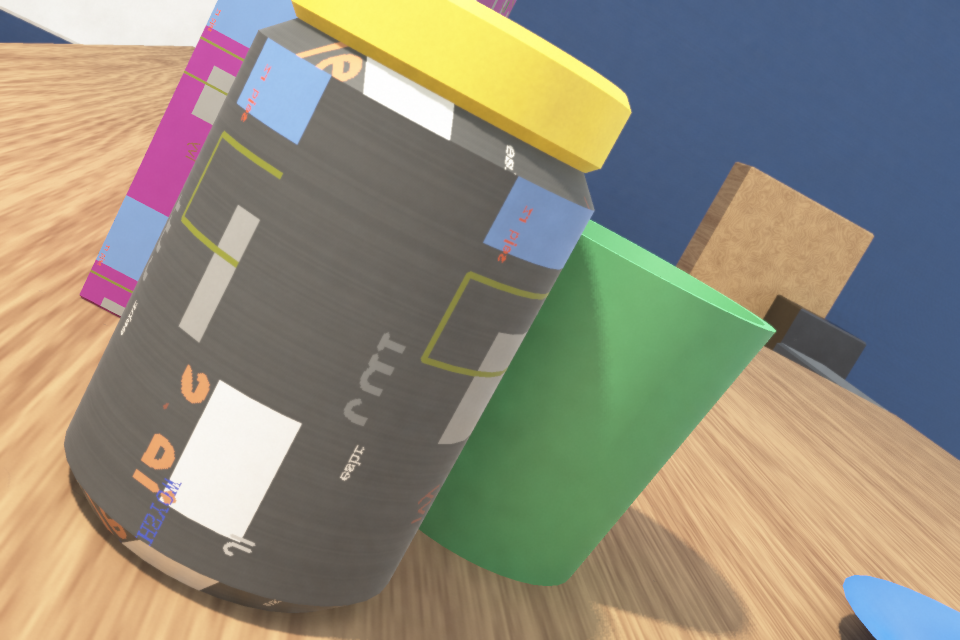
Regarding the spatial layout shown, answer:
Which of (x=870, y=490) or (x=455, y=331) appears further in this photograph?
(x=870, y=490)

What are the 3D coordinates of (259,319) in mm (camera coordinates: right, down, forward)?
(-34, 0, 172)

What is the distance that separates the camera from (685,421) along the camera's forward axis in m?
0.255

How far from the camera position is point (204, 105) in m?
0.278

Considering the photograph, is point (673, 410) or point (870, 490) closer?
point (673, 410)

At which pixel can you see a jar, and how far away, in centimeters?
[338,296], 17.0 centimeters

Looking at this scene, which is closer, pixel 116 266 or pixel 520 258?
pixel 520 258

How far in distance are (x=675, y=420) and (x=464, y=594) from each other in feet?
0.202

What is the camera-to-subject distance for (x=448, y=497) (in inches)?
10.00

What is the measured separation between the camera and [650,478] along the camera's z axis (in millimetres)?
266

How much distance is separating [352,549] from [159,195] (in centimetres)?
13.4

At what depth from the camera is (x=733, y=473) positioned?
0.511 metres

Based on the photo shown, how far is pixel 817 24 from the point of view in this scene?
294.0 centimetres

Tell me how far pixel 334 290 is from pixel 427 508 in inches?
2.08

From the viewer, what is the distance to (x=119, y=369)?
7.31 inches

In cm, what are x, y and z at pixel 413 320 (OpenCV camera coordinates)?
(-1.0, 0.0, 17.3)

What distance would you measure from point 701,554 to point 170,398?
0.229m

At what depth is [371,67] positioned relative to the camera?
16.9 centimetres
